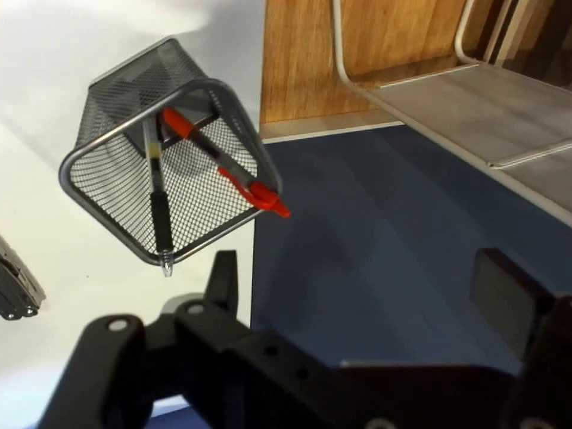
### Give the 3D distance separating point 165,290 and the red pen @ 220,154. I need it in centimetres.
23.3

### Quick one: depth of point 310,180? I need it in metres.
1.029

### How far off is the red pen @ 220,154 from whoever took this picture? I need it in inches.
10.5

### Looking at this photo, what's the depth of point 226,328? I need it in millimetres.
104

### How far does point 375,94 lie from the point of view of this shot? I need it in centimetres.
104.0

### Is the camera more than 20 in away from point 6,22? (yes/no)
No

